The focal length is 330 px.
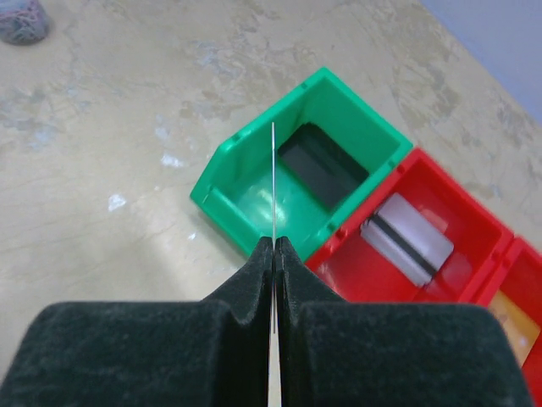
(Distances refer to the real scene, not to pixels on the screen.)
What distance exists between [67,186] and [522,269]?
45.2cm

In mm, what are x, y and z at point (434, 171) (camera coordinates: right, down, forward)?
(147, -34, 310)

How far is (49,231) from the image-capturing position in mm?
315

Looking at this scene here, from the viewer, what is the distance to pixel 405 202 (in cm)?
36.2

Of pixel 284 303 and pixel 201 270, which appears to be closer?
pixel 284 303

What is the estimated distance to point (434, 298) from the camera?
0.319 metres

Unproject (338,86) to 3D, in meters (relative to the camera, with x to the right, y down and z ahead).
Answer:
(0.060, -0.119, 0.325)

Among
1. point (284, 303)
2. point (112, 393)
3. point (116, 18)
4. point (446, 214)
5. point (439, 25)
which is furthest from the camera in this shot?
point (439, 25)

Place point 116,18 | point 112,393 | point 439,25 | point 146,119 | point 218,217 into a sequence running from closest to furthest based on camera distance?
1. point 112,393
2. point 218,217
3. point 146,119
4. point 116,18
5. point 439,25

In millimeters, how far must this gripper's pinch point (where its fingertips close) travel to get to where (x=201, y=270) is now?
194

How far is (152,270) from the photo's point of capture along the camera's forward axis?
317mm

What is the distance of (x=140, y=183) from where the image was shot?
1.129 ft

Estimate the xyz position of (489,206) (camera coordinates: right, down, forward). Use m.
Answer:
(0.259, -0.002, 0.400)

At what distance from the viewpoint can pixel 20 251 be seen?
0.305 metres

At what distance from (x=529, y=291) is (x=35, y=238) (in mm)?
480

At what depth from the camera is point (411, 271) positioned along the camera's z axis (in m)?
0.343

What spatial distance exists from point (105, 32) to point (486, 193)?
50.7cm

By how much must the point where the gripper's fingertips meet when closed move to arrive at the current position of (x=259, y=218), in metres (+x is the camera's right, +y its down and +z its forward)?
(-0.017, -0.005, 0.200)

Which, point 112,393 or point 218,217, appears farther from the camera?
point 218,217

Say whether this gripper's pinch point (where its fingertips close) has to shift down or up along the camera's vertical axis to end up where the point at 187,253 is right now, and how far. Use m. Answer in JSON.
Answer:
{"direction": "down", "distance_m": 0.029}

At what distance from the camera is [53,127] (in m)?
0.350

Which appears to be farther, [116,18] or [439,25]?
[439,25]

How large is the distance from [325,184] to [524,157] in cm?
28.6

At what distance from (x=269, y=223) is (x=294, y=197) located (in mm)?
41

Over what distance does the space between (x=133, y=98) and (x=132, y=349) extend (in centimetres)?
40.0

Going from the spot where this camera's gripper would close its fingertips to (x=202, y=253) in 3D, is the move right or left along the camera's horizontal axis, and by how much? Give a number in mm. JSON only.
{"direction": "left", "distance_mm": 72}

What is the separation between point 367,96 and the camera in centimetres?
42.9
